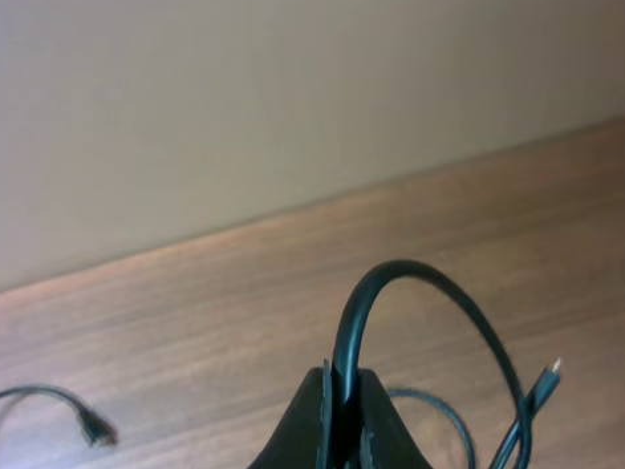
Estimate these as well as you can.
- In this picture, how far from the camera is the pale wall @ 255,101?
A. 10.8 cm B. 43.9 cm C. 88.8 cm D. 21.7 cm
- B
- Which is further into the scene, point 198,180 or point 572,387?
A. point 198,180 B. point 572,387
- A
- Could you estimate how far point 478,246 is from the camera?
A. 81.8 cm B. 46.8 cm
- B
